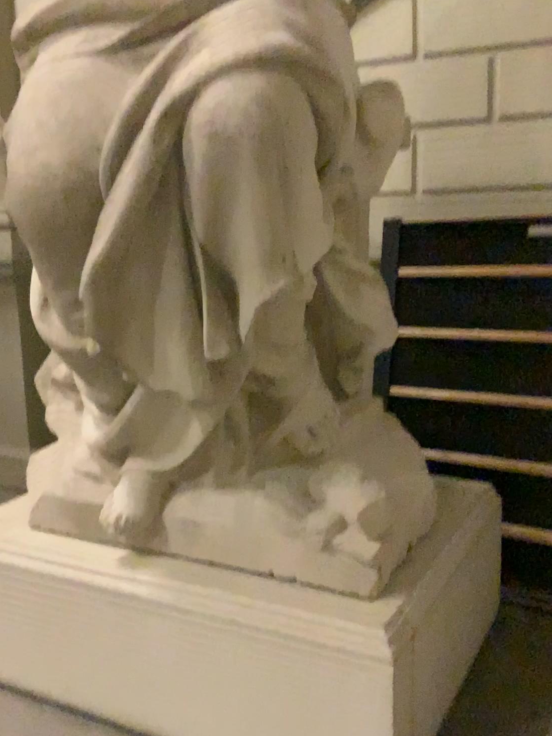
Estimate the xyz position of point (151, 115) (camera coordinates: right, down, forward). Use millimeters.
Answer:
(-279, -565, 1783)

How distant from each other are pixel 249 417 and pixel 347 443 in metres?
0.32

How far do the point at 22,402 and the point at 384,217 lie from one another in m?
2.29

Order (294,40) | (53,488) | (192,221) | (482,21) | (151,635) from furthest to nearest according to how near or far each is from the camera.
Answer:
1. (482,21)
2. (53,488)
3. (151,635)
4. (294,40)
5. (192,221)

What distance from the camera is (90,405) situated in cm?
234

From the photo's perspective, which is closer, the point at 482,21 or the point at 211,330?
the point at 211,330

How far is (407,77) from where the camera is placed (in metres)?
3.66

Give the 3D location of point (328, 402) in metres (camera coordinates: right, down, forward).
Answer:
(0.16, 0.10, 2.40)

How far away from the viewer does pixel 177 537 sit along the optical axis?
93.4 inches

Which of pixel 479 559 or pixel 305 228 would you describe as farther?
pixel 479 559

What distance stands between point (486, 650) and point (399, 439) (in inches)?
31.2

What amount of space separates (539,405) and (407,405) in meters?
0.52

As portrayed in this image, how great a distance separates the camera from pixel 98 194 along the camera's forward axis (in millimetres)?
1913

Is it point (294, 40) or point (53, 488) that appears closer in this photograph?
point (294, 40)

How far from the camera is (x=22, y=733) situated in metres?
2.37

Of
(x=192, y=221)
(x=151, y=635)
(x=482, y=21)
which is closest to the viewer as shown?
(x=192, y=221)

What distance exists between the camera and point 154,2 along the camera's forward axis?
216 cm

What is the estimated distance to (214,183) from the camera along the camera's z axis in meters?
1.73

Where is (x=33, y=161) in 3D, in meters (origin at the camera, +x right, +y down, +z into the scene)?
(-0.57, -0.49, 1.88)

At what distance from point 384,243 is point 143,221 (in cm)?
181

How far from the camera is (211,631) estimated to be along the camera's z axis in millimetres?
2177

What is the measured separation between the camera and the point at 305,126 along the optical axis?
74.3 inches

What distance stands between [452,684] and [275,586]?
0.73m
